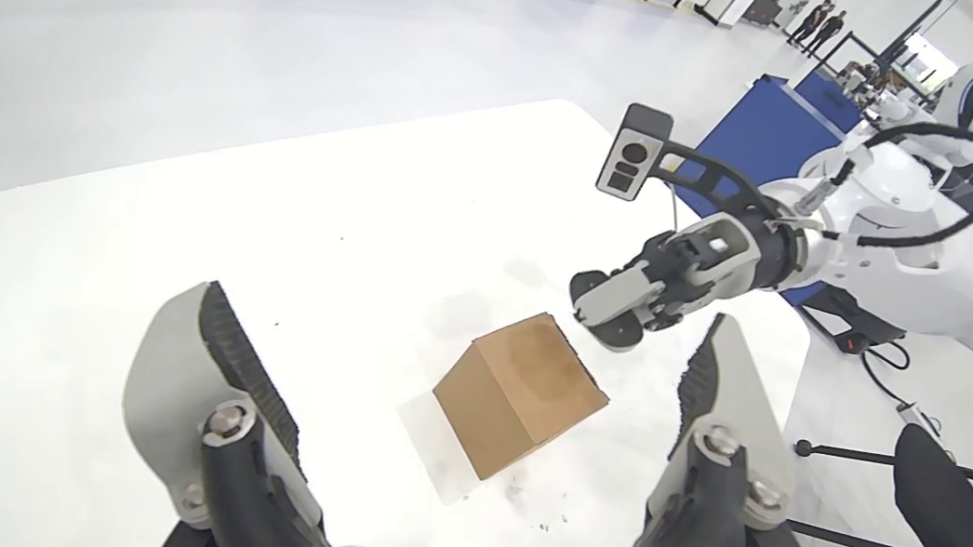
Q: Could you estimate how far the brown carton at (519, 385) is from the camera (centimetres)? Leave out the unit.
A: 30.2
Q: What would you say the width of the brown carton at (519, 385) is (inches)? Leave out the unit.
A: 4.2
